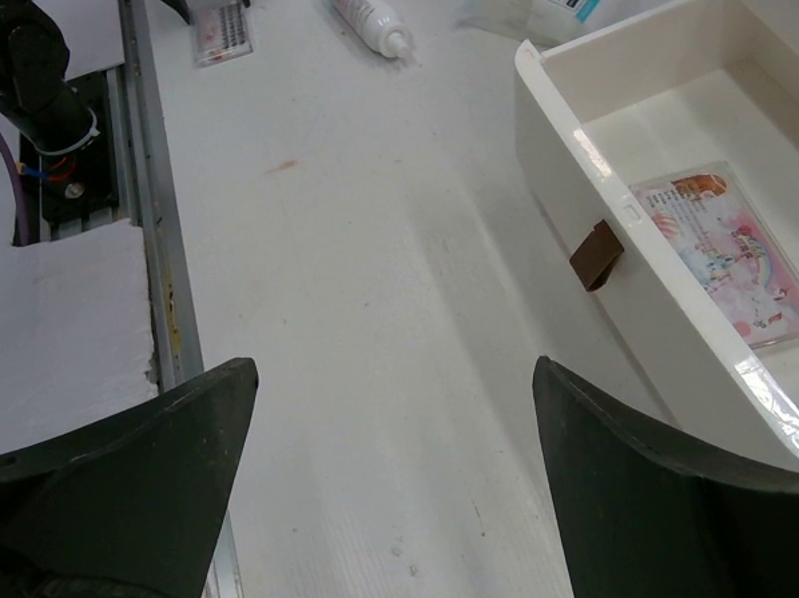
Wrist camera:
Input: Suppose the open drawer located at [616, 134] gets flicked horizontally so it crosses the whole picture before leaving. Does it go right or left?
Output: Left.
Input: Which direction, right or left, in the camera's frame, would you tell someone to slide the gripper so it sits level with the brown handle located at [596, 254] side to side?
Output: Right.
